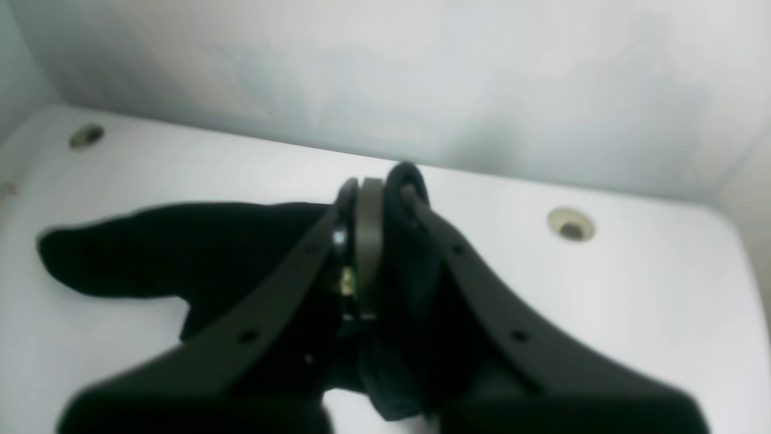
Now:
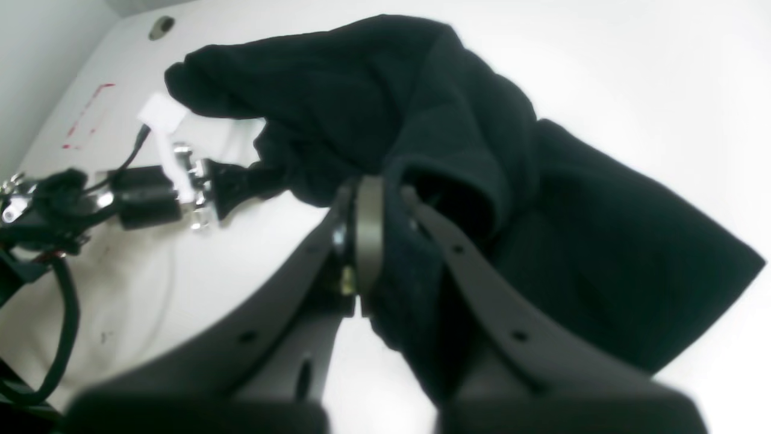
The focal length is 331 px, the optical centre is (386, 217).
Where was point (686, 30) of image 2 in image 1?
hidden
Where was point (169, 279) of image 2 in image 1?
out of view
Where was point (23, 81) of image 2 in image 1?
out of view
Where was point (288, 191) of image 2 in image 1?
hidden
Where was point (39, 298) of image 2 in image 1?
out of view
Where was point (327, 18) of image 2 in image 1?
[264, 198]
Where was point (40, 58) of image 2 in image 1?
out of view
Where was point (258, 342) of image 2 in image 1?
on the gripper
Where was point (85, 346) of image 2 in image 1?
out of view
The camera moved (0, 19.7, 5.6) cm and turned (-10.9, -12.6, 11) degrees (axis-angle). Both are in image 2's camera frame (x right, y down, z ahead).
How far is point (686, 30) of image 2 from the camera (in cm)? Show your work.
Same point in image 1: hidden, so can't triangulate
Estimated depth ≈ 30.3 cm
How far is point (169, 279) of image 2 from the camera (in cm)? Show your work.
Same point in image 1: out of view, so can't triangulate
Estimated depth ≈ 38.3 cm
